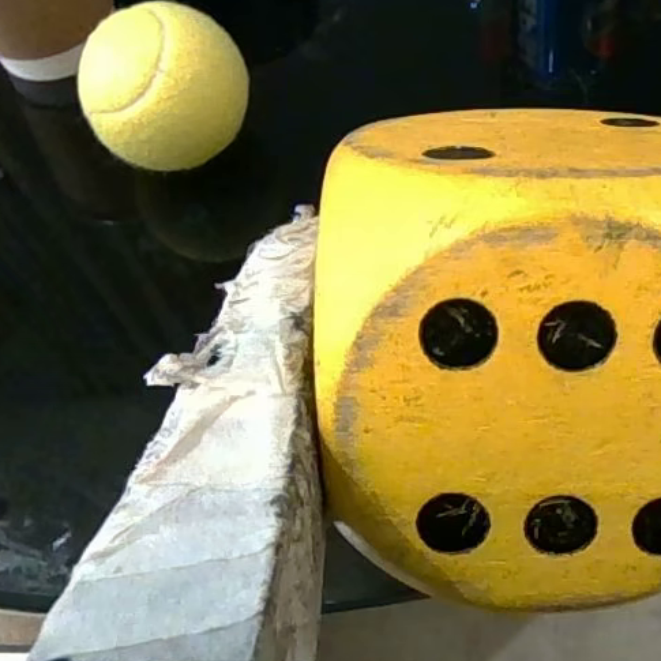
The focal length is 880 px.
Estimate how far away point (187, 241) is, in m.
0.352
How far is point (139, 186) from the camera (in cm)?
37.1
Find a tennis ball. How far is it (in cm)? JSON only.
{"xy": [162, 83], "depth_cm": 32.6}
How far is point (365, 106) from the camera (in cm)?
38.8
